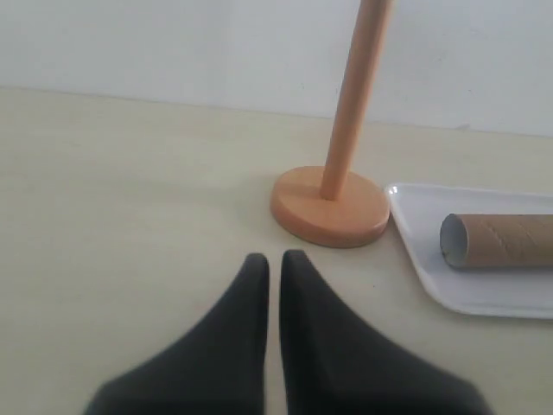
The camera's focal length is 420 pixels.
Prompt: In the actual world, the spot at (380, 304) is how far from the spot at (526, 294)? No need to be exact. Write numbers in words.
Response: One hundred thirty-eight millimetres

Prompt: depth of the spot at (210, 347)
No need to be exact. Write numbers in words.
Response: Sixty-nine millimetres

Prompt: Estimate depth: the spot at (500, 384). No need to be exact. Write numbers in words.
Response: Three hundred two millimetres

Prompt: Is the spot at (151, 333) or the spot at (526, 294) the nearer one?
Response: The spot at (151, 333)

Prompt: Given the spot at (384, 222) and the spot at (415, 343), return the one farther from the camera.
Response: The spot at (384, 222)

